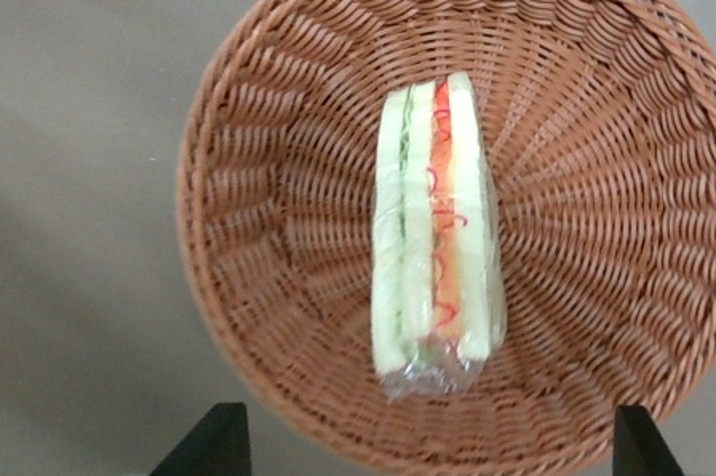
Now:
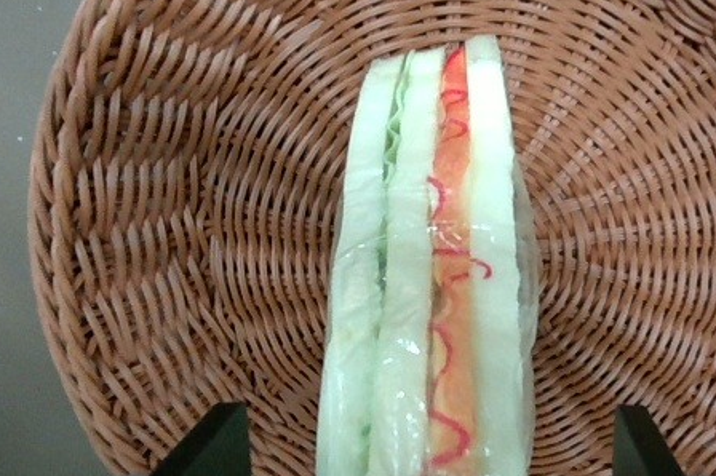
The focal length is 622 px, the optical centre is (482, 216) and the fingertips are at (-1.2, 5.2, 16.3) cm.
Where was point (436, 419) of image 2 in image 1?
[437, 304]
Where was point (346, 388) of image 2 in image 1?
[386, 291]
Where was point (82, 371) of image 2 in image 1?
[215, 307]
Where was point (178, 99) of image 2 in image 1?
[262, 126]
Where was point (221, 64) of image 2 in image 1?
[288, 100]
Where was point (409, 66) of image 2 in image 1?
[413, 95]
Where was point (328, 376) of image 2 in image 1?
[375, 285]
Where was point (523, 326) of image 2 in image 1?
[487, 251]
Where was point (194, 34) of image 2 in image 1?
[271, 84]
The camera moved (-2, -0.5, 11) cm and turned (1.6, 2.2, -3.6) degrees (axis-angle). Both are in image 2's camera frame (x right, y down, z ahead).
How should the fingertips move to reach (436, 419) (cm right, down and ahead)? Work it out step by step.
Same point in image 1: (437, 304)
Lens distortion: small
Without the rotation = (437, 304) rotated by (-1.6, -2.2, 3.6) degrees = (407, 318)
Parallax in y = 318 − 419 = -101 px
Pixels from centre = 318 − 216 = 102 px
Depth = (focal length × move down − pixels from centre × move ahead) / parallax = (622 × (-0.5) − 102 × 11) / (-101) = (-311 − 1122) / (-101) = -1433 / (-101) = 14.2 cm
Right of the camera = (x − centre x) × depth / focal length = (436 − 482) × 14.2 / 622 = -1.1 cm
Down from the camera = (y − centre y) × depth / focal length = (419 − 216) × 14.2 / 622 = 4.6 cm
Offset = (right, down, depth) − fingertips = (-1.1, 4.6, 14.2) − (-1.2, 5.2, 16.3) = (0.1, -0.6, -2.1) cm
Between the fingers? yes
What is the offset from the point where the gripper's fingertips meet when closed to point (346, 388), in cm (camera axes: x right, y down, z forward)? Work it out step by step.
Same point in image 1: (386, 291)
Lens distortion: small
Without the rotation = (386, 291) rotated by (-1.6, -2.2, 3.6) degrees = (356, 302)
Parallax in y = 302 − 388 = -86 px
Pixels from centre = 302 − 216 = 86 px
Depth = (focal length × move down − pixels from centre × move ahead) / parallax = (622 × (-0.5) − 86 × 11) / (-86) = (-311 − 946) / (-86) = -1257 / (-86) = 14.6 cm
Right of the camera = (x − centre x) × depth / focal length = (346 − 482) × 14.6 / 622 = -3.2 cm
Down from the camera = (y − centre y) × depth / focal length = (388 − 216) × 14.6 / 622 = 4.0 cm
Offset = (right, down, depth) − fingertips = (-3.2, 4.0, 14.6) − (-1.2, 5.2, 16.3) = (-2.0, -1.2, -1.7) cm
Between the fingers? maybe
